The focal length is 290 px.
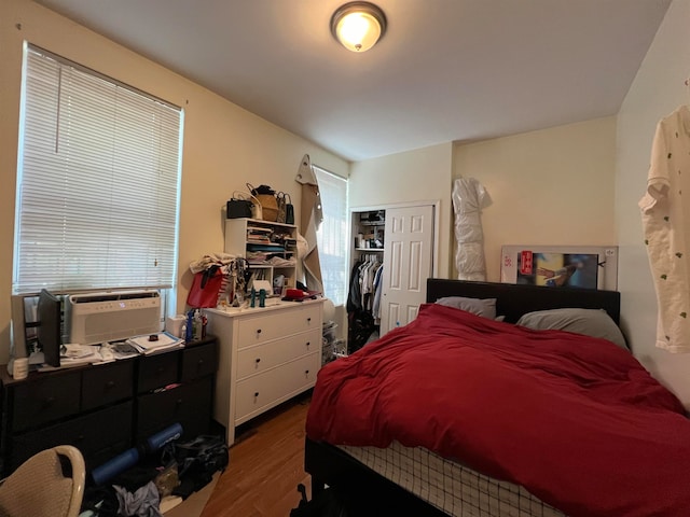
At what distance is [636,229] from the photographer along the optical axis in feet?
6.36

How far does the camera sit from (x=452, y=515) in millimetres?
1021

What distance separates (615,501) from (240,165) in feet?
9.68

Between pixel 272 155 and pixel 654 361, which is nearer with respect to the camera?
pixel 654 361

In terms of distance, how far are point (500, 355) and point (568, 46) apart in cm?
191

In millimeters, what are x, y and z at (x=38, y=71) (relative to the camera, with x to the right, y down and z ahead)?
(-1719, -1048, 1604)

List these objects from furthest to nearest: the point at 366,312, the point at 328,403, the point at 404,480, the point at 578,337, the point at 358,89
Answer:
the point at 366,312 > the point at 358,89 > the point at 578,337 > the point at 328,403 > the point at 404,480

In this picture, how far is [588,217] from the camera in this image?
8.75 ft

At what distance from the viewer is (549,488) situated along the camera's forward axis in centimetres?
82

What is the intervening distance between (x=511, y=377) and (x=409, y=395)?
1.41 ft

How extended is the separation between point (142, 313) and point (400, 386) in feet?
5.53

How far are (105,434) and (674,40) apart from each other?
11.6ft

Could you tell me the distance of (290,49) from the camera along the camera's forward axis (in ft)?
6.06

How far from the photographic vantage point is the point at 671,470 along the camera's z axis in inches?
30.6

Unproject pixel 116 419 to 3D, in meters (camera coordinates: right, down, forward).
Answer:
(-1.27, 0.90, 1.59)

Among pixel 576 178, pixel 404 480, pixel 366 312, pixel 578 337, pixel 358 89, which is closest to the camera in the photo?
pixel 404 480

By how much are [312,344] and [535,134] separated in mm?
3073

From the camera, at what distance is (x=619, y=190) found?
241cm

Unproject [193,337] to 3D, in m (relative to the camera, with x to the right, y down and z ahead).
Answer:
(-1.07, 0.56, 2.03)

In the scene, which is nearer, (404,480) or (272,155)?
(404,480)

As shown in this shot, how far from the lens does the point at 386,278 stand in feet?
11.8

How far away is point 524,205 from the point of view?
2973mm
